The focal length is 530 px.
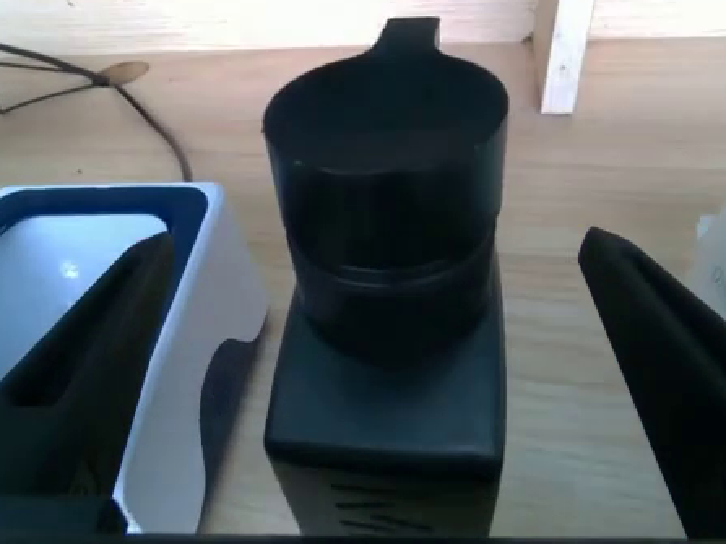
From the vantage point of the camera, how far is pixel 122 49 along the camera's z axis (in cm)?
43.0

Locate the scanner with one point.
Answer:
[52, 302]

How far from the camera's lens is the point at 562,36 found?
0.267 meters

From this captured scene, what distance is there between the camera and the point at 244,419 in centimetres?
17.5

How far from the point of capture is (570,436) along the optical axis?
15.6 cm

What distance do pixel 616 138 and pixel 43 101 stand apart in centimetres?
39.5

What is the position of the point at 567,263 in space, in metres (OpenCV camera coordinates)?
(0.077, -0.003, 0.203)

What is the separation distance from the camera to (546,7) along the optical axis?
0.298 m

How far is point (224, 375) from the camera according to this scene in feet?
0.548

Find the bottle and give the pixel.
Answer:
(384, 221)

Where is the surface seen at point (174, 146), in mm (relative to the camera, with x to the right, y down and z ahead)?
(-114, -75, 314)

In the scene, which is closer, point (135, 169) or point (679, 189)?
point (679, 189)

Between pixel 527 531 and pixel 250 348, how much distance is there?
4.11 inches

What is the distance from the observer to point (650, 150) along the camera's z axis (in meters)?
0.243

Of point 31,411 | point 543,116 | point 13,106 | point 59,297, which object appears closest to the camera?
point 31,411

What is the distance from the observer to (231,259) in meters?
0.174

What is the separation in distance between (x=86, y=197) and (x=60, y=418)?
12.5cm

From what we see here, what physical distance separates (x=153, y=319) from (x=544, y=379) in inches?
4.82

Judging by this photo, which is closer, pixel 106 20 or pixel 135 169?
pixel 135 169
